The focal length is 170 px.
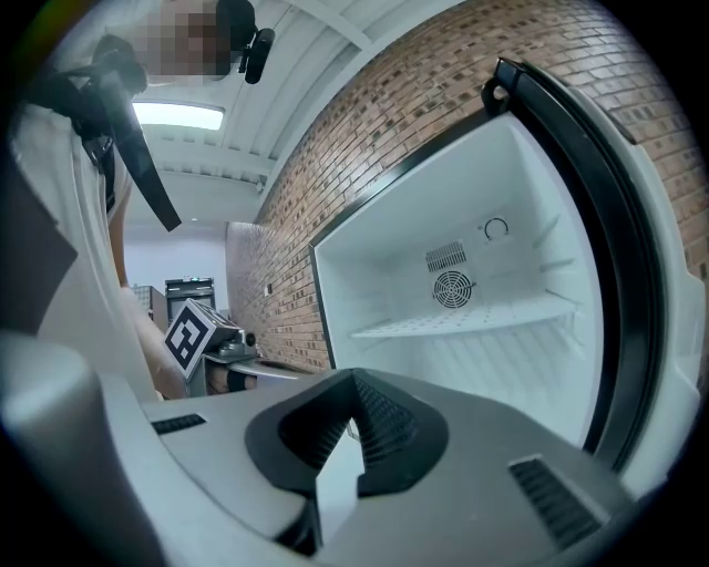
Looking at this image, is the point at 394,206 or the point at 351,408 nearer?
the point at 351,408

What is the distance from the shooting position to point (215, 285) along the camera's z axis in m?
3.530

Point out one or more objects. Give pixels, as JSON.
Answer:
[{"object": "shelf", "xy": [465, 322]}]

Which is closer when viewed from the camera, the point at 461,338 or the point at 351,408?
the point at 351,408

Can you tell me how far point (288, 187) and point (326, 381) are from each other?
5.047 feet

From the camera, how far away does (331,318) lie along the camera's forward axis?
0.335 meters

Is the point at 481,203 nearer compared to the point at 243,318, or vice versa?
the point at 481,203

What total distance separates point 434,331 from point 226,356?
0.827 feet

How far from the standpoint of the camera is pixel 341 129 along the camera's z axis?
77.5 cm

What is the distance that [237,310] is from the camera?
2.901 meters

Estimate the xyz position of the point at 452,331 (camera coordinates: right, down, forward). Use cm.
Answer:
(13.1, 6.1, 18.5)

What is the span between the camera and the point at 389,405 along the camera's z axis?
6.5 cm

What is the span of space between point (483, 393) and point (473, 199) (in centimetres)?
38.6

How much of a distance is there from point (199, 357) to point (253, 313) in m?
2.376

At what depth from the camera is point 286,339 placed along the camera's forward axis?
1.392 metres

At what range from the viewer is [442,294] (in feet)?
1.105

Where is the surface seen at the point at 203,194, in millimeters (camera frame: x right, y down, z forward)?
(-1792, -1101, 1522)

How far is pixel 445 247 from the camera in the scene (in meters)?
0.324
